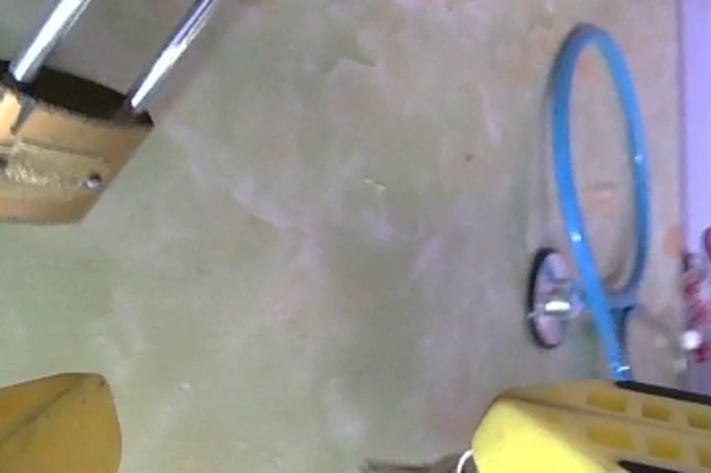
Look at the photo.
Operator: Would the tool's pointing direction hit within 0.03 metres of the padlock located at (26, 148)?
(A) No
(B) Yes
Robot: (A)
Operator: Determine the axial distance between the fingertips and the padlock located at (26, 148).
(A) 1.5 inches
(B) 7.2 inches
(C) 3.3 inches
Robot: (A)
